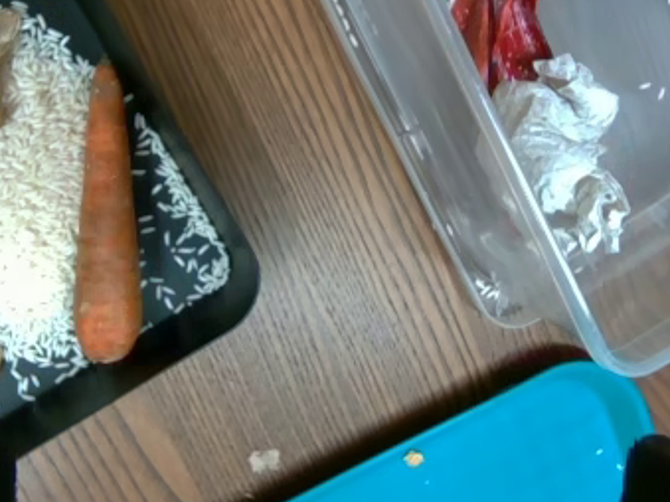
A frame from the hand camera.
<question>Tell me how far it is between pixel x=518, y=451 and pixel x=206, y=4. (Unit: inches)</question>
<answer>11.1 in</answer>
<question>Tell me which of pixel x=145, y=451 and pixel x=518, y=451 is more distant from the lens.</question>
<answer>pixel x=518, y=451</answer>
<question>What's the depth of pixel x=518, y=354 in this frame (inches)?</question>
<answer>13.8 in</answer>
